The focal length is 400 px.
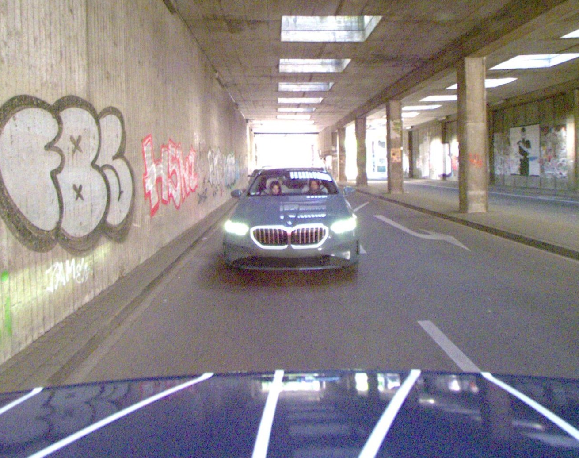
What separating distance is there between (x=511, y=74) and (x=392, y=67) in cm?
548

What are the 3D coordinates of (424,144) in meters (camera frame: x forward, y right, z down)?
(35.86, 12.13, -7.71)

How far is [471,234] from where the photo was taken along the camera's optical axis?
29.7 ft

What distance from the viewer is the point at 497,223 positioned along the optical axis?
968cm

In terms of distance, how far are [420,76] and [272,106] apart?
10.6 meters

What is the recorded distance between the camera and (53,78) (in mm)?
3629

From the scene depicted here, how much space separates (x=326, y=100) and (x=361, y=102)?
2160 mm

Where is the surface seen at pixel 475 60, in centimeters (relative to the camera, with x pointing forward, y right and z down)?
(984, 473, -429)

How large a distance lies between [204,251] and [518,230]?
656cm

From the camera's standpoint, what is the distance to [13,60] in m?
3.05

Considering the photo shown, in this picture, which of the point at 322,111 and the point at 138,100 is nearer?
the point at 138,100

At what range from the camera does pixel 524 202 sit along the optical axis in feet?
51.0

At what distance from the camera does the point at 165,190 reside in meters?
7.61

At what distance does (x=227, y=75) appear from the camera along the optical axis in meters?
14.0

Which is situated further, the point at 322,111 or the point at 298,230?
the point at 322,111

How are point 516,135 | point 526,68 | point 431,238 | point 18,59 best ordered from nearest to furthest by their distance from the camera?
point 18,59 < point 431,238 < point 526,68 < point 516,135

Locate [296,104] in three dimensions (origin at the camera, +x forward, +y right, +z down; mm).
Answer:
(21581, 336, -6917)

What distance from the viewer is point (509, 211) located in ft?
42.2

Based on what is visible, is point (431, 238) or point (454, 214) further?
point (454, 214)

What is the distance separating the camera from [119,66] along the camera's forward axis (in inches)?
204

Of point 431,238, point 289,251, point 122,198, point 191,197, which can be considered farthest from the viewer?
point 191,197

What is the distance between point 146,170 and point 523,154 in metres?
21.5

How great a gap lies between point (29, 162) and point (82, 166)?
0.93 m
